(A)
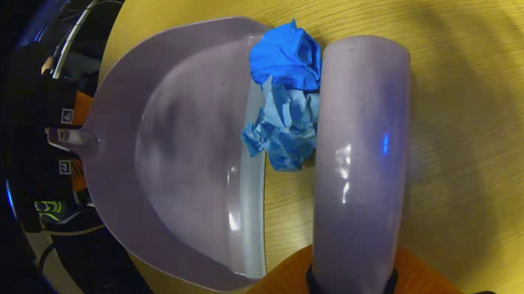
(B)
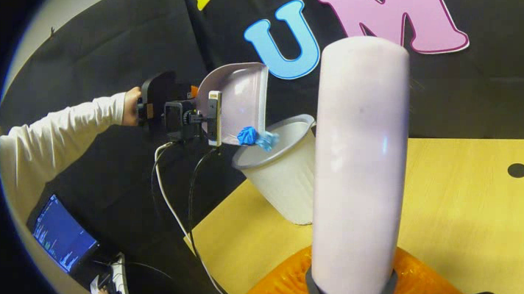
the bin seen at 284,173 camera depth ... 44.1 cm.
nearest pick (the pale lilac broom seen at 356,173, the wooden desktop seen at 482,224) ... The pale lilac broom.
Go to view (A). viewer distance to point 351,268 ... 7.6 cm.
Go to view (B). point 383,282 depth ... 7.5 cm.
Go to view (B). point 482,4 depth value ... 23.1 cm.
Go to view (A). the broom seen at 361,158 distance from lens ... 7.5 cm.
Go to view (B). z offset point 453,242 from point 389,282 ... 19.0 cm.
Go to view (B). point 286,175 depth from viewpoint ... 44.3 cm.
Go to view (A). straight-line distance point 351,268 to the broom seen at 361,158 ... 5.0 cm.
